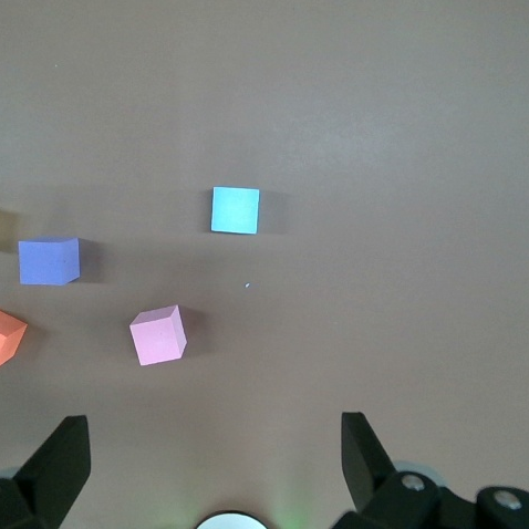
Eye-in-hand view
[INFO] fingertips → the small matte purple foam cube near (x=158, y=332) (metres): 0.44
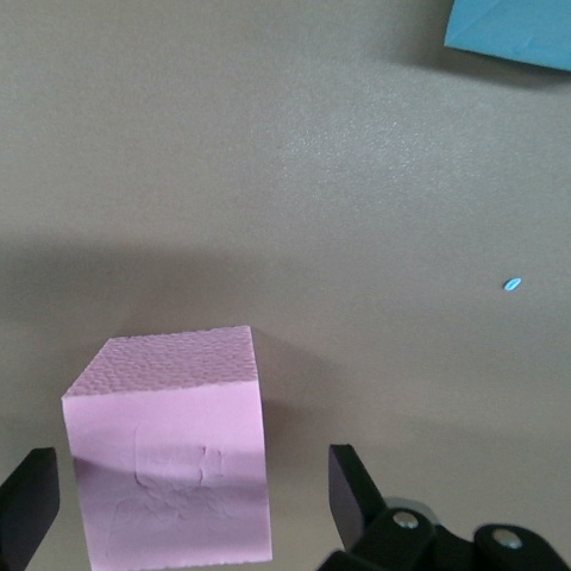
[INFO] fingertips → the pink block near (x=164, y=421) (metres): 0.04
